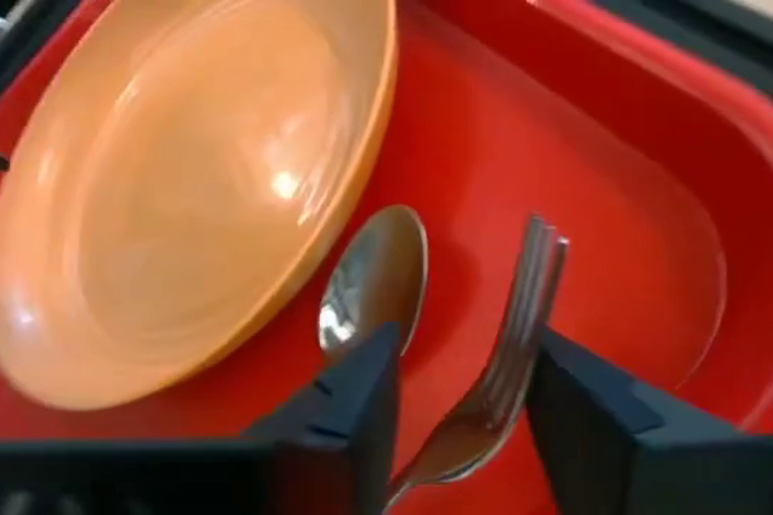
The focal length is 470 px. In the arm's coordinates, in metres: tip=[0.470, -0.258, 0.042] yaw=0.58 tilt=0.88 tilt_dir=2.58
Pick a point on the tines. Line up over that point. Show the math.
Tines: pixel (491, 388)
Where the gripper would land: (511, 368)
Error right in the picture ≈ 0.007 m (measured in the arm's xy plane; from this camera angle, the point appears left of the landing spot)
Error up in the picture ≈ -0.012 m
Picture right, in the arm's axes = (cos(yaw), sin(yaw)) = (cos(0.58), sin(0.58)) = (0.836, 0.548)
Picture up, in the arm's axes = (-sin(yaw), cos(yaw)) = (-0.548, 0.836)
Move = error right * picture right + error up * picture up = 0.007 * (0.836, 0.548) + (-0.012) * (-0.548, 0.836) = (0.012, -0.006) m
Goal = tip + move = (0.470, -0.258) + (0.012, -0.006) = (0.482, -0.264) m
Distance to move = sqrt(0.012^2 + (-0.006)^2) = 0.013 m
Lined up to begin with (within 0.02 m)? 0.013 < 0.02, so yes
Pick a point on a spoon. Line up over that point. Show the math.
Spoon: pixel (376, 273)
Where the gripper would land: (511, 368)
Error right in the picture ≈ -0.036 m
Error up in the picture ≈ 0.029 m
Picture right, in the arm's axes = (cos(yaw), sin(yaw)) = (cos(0.58), sin(0.58)) = (0.836, 0.548)
Picture up, in the arm's axes = (-sin(yaw), cos(yaw)) = (-0.548, 0.836)
Move = error right * picture right + error up * picture up = -0.036 * (0.836, 0.548) + 0.029 * (-0.548, 0.836) = (-0.046, 0.005) m
Goal = tip + move = (0.470, -0.258) + (-0.046, 0.005) = (0.424, -0.253) m
Distance to move = sqrt((-0.046)^2 + 0.005^2) = 0.046 m
Lined up to begin with (within 0.02 m)? 0.046 >= 0.02, so no
